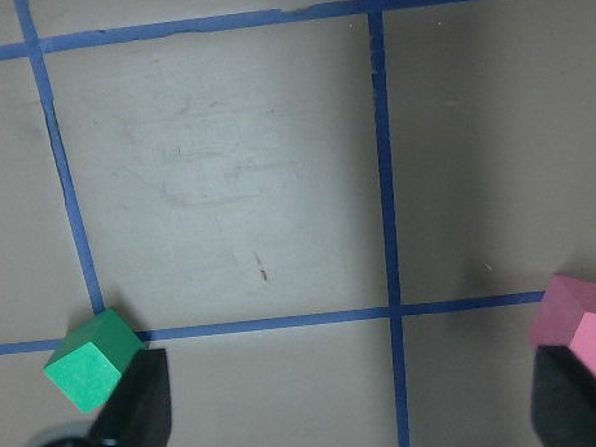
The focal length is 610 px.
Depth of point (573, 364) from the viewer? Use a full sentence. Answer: The scene depth at point (573, 364) is 0.130 m.
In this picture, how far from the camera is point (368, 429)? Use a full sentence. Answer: The image puts point (368, 429) at a depth of 0.537 m.
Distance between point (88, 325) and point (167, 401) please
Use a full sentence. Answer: The distance separating point (88, 325) and point (167, 401) is roughly 0.366 m.
